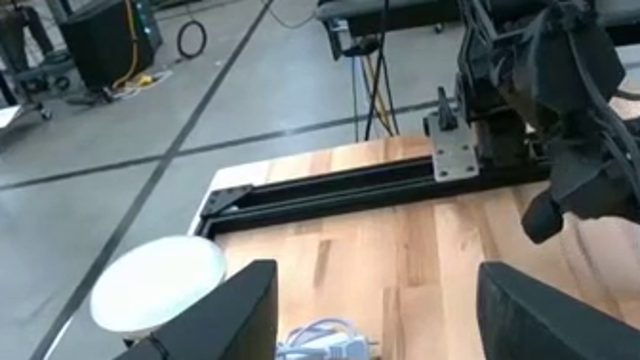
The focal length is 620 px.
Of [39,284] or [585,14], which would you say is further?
[39,284]

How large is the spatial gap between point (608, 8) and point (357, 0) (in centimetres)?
39.3

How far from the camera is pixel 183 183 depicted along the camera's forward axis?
2.92 meters

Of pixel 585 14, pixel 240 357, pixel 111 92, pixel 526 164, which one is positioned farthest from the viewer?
pixel 111 92

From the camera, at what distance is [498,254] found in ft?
1.99

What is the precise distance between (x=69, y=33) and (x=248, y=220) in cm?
386.4

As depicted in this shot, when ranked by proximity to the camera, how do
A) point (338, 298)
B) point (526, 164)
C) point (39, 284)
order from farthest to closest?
point (39, 284) → point (526, 164) → point (338, 298)

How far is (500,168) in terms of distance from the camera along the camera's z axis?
0.70m

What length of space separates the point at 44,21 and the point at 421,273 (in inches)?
197.13

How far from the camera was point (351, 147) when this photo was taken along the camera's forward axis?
0.87 meters

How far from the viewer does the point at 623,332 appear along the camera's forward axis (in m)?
0.08

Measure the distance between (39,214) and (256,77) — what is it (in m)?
1.57

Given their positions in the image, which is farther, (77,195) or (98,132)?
(98,132)

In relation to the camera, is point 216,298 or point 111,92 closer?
point 216,298

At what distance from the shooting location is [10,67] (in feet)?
14.22

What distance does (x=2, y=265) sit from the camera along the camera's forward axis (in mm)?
2679

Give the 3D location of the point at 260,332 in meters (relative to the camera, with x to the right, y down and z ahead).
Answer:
(-0.009, 0.022, 0.089)

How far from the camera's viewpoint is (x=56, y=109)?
4.45 meters

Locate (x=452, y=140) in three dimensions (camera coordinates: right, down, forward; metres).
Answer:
(0.167, -0.050, 0.777)

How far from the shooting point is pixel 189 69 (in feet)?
14.51

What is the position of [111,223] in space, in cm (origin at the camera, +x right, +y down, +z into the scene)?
(-93.4, 19.6, 276.4)

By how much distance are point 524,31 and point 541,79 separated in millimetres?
54

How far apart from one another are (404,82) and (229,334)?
3.17 meters
